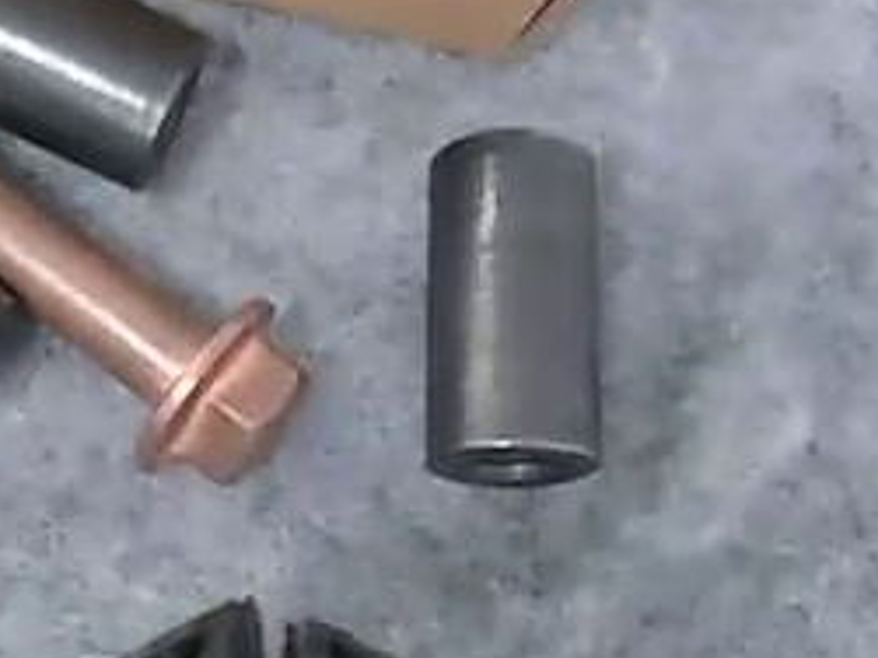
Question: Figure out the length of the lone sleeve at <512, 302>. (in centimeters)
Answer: Approx. 3.7 cm.

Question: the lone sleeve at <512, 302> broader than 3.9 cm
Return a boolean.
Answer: False

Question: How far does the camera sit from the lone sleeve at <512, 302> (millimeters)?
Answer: Approx. 161 mm.

